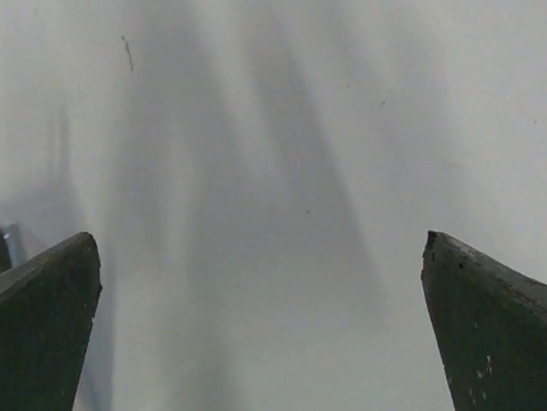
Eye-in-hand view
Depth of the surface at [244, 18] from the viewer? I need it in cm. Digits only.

28.4

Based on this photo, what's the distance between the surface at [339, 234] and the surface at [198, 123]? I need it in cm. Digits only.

8.7

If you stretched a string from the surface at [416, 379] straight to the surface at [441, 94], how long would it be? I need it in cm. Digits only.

12.7

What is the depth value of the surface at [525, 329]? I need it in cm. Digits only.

9.4

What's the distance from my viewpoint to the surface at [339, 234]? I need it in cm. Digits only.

22.9

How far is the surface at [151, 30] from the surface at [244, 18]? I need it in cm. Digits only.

5.0

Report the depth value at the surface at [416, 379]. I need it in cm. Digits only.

20.2

